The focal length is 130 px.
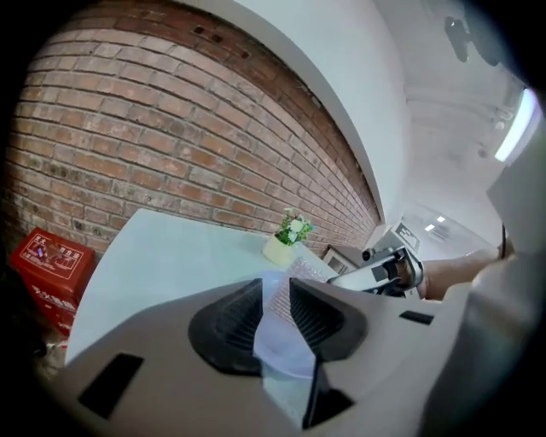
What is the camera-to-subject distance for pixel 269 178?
0.529 meters

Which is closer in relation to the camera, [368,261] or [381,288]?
[381,288]

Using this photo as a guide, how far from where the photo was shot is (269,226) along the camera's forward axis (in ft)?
2.097

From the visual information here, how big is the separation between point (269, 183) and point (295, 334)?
509mm

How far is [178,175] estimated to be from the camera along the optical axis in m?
0.344

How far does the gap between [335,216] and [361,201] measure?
49.1 cm

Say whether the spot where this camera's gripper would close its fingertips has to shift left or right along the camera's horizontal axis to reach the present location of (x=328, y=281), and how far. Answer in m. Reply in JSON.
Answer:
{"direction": "right", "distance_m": 0.058}

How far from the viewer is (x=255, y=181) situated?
500 millimetres

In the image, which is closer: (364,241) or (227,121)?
(227,121)

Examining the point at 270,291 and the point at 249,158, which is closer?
the point at 270,291

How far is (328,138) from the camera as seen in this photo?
607 mm

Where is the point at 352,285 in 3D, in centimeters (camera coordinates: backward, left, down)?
(-12.6, -9.2, 7.9)

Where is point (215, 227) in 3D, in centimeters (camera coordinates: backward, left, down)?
(-45.7, 21.9, 3.7)

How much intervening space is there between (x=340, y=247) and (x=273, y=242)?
1111 millimetres

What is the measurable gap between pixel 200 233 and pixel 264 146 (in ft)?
1.274

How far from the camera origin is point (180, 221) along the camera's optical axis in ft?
1.213

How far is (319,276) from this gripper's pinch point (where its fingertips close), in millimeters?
65

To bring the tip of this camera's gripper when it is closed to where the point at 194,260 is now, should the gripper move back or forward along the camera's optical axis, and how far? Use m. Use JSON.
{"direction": "forward", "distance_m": 0.152}

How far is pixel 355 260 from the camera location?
39.38 inches

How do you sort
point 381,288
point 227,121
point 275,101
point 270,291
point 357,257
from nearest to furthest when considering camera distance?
point 381,288 → point 270,291 → point 227,121 → point 275,101 → point 357,257

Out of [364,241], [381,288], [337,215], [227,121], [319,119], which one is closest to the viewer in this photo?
[381,288]

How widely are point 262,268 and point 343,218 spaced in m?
0.991

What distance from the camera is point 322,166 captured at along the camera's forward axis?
667mm

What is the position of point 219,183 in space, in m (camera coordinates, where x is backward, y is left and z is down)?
(-0.427, 0.192, -0.123)

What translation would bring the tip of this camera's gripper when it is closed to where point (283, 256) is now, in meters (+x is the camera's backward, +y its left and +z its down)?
(-0.310, -0.025, 0.077)

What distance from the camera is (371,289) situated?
0.390 ft

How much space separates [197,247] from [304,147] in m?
0.594
